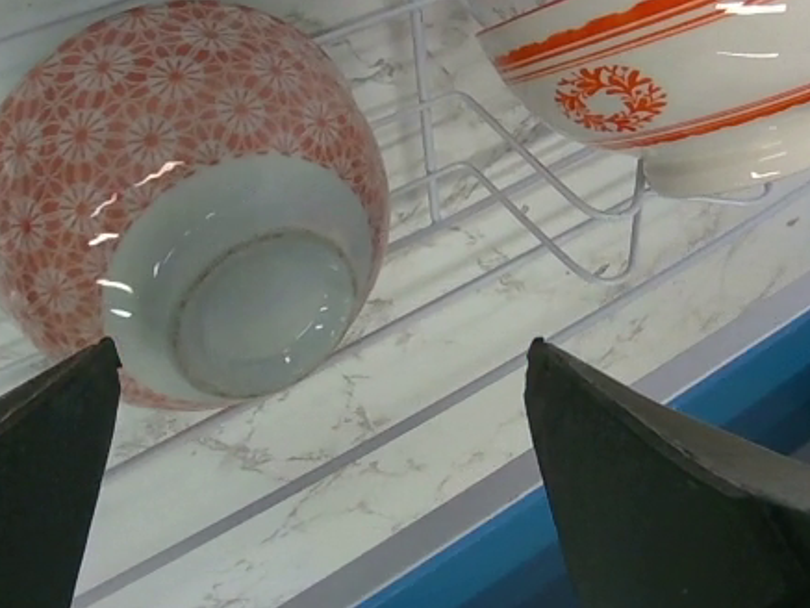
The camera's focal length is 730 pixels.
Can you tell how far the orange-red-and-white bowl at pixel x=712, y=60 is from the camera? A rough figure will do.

15 centimeters.

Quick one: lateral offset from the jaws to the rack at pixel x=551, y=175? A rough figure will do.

Right by 10 centimeters.

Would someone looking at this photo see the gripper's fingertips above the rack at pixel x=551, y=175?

No.

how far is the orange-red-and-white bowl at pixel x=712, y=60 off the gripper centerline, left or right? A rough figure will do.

Right by 8 centimeters.

